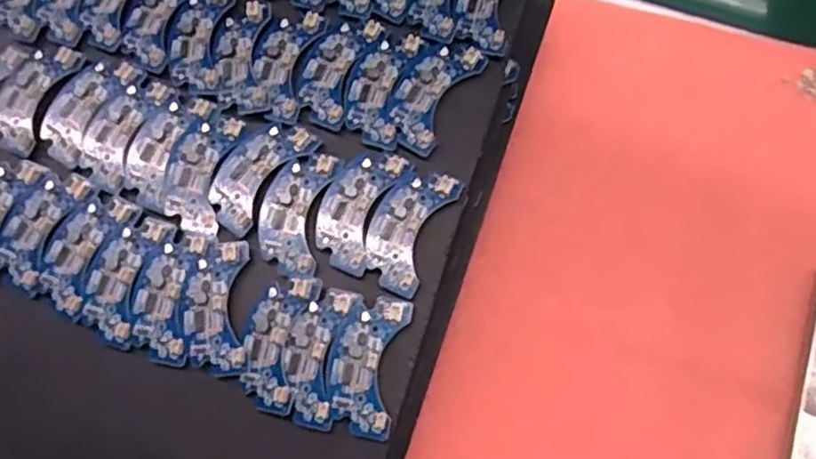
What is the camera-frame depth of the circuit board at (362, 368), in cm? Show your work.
Edge pixels: (383, 296), (356, 436)
Real span parallel to the image plane ≈ 6.8 cm
Apparent span = √((383 - 356)² + (436 - 296)²) = 143 px
Focal length ≈ 690 px
Depth = focal length · real span / apparent span = 690 · 6.8 / 143 = 32.8 cm
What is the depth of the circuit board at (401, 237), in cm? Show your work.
Edge pixels: (435, 173), (382, 287)
Real span parallel to the image plane ≈ 6.3 cm
Apparent span = √((435 - 382)² + (287 - 173)²) = 126 px
Depth = focal length · real span / apparent span = 690 · 6.3 / 126 = 34.5 cm
